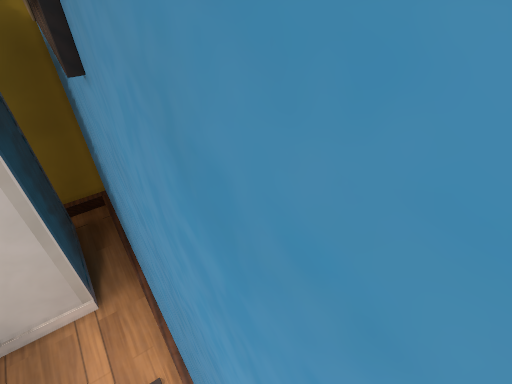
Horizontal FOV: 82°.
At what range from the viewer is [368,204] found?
7.3cm

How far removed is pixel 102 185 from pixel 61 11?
265.0cm

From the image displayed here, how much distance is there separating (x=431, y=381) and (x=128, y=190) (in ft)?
2.18

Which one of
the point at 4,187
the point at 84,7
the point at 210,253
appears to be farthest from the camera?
the point at 4,187

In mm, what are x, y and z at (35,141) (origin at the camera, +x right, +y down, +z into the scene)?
(-1736, -397, 2300)

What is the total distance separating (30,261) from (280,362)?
1.91 m

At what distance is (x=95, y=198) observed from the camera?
9.110ft

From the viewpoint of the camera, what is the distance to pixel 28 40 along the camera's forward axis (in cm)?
195.7

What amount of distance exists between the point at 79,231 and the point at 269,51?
3006 millimetres

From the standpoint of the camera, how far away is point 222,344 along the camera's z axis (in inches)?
13.19

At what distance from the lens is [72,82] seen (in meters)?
0.97

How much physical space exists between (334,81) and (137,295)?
7.856ft

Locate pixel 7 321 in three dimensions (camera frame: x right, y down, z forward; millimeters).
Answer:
(-1465, 763, 1723)

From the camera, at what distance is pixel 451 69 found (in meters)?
0.05

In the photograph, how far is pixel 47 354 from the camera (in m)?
1.83

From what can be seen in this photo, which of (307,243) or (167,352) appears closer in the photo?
(307,243)

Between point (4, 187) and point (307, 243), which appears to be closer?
point (307, 243)

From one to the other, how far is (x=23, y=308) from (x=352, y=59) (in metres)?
2.30

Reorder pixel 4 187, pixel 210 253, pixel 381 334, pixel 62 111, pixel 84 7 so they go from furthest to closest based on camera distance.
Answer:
1. pixel 62 111
2. pixel 4 187
3. pixel 84 7
4. pixel 210 253
5. pixel 381 334

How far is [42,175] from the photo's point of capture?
216.3cm

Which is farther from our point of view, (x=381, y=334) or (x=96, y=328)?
(x=96, y=328)

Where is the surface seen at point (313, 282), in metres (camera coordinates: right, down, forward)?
(0.022, 0.034, 0.110)

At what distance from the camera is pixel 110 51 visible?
27.0 centimetres
